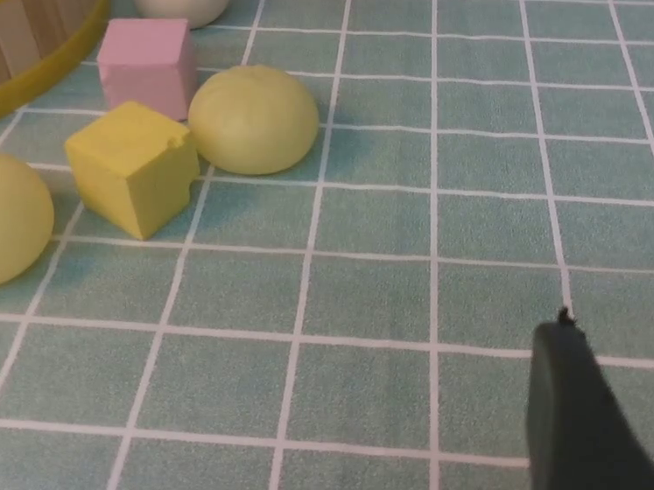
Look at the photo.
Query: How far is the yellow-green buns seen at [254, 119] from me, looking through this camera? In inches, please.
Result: Looks like 12.5 inches.
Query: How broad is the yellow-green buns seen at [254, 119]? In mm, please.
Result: Roughly 55 millimetres.
